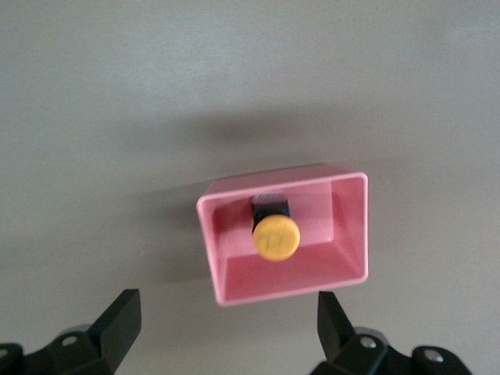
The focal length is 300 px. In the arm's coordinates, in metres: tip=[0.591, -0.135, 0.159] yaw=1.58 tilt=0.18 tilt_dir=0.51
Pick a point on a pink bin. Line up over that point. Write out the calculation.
Pink bin: at (326, 195)
Going straight down, the gripper lands at: (226, 203)
Gap right in the picture: about 0.109 m
Gap up in the picture: about 0.004 m
Picture right, in the arm's axes = (cos(yaw), sin(yaw)) = (cos(1.58), sin(1.58)) = (-0.009, 1.000)
Picture up, in the arm's axes = (-sin(yaw), cos(yaw)) = (-1.000, -0.009)
Move = gap right * picture right + gap up * picture up = 0.109 * (-0.009, 1.000) + 0.004 * (-1.000, -0.009) = (-0.005, 0.109) m
Target = tip + move = (0.591, -0.135) + (-0.005, 0.109) = (0.586, -0.026) m
Distance to move = sqrt((-0.005)^2 + 0.109^2) = 0.109 m
Lined up before the move (within 0.02 m)? 0.109 >= 0.02, so no
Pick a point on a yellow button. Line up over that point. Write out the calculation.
Yellow button: at (276, 234)
Going straight down, the gripper lands at: (226, 203)
Gap right in the picture: about 0.039 m
Gap up in the picture: about -0.002 m
Picture right, in the arm's axes = (cos(yaw), sin(yaw)) = (cos(1.58), sin(1.58)) = (-0.009, 1.000)
Picture up, in the arm's axes = (-sin(yaw), cos(yaw)) = (-1.000, -0.009)
Move = gap right * picture right + gap up * picture up = 0.039 * (-0.009, 1.000) + (-0.002) * (-1.000, -0.009) = (0.002, 0.039) m
Target = tip + move = (0.591, -0.135) + (0.002, 0.039) = (0.593, -0.096) m
Distance to move = sqrt(0.002^2 + 0.039^2) = 0.039 m
Lined up before the move (within 0.02 m)? 0.039 >= 0.02, so no
